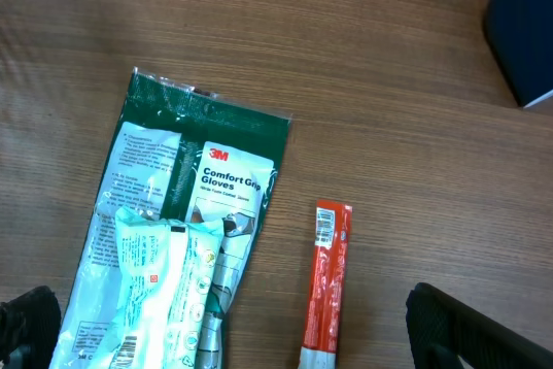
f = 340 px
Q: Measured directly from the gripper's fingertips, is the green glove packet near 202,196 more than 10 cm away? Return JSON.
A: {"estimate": true}
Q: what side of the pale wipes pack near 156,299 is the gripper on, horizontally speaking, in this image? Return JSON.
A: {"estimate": "right"}
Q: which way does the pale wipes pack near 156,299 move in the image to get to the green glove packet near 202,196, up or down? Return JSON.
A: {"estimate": "up"}
